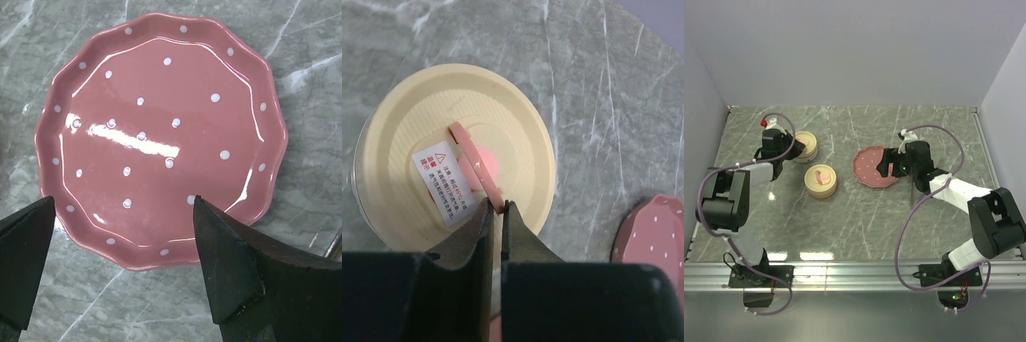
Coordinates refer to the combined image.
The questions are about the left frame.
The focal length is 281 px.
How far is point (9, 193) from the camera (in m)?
0.278
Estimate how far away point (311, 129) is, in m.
0.195
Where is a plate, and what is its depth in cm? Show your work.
Location: (162, 93)
Edges: (144, 15), (177, 265)
Apparent span = sqrt((177 - 144)^2 + (265 - 15)^2) = 252 px
Actual span ≈ 19.1 cm
Depth = focal length * actual span / apparent span = 281 * 19.1 / 252 = 21.3 cm
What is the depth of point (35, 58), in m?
0.284
